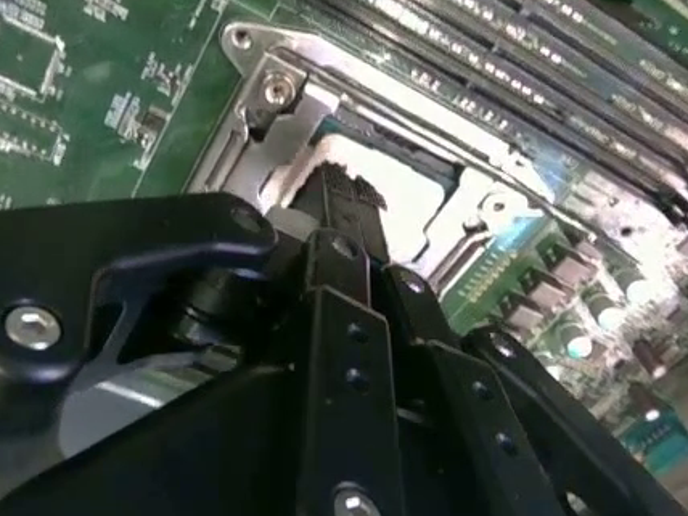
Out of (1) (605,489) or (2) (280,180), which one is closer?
(1) (605,489)

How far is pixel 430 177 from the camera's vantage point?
0.559 feet

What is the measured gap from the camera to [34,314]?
69mm

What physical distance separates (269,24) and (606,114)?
0.09 meters

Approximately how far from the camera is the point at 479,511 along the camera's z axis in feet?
0.25

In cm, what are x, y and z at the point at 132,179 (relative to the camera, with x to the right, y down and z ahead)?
(-5.8, -2.1, 16.9)

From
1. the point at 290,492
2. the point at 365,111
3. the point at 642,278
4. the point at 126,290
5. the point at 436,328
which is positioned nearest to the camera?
the point at 290,492

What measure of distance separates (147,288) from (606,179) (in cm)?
13.7

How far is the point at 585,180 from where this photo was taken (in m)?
0.18

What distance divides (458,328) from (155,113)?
0.12m

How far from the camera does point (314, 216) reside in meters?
0.15

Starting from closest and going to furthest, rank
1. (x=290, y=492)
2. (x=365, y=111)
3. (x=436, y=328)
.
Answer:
(x=290, y=492) < (x=436, y=328) < (x=365, y=111)

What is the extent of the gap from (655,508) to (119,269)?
81mm

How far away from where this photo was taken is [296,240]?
125mm

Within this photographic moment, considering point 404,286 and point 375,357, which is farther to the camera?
point 404,286

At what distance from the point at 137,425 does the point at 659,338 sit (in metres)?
0.20

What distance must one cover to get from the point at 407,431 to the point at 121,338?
1.73 inches

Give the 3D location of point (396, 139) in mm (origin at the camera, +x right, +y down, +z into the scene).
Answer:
(13, -31, 167)

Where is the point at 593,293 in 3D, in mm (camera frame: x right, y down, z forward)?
(79, 11, 208)

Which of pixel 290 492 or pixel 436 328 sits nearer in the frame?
pixel 290 492

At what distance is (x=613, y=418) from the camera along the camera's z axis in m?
0.25

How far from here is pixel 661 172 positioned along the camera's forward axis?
0.596 ft

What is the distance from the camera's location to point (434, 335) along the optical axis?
111 millimetres
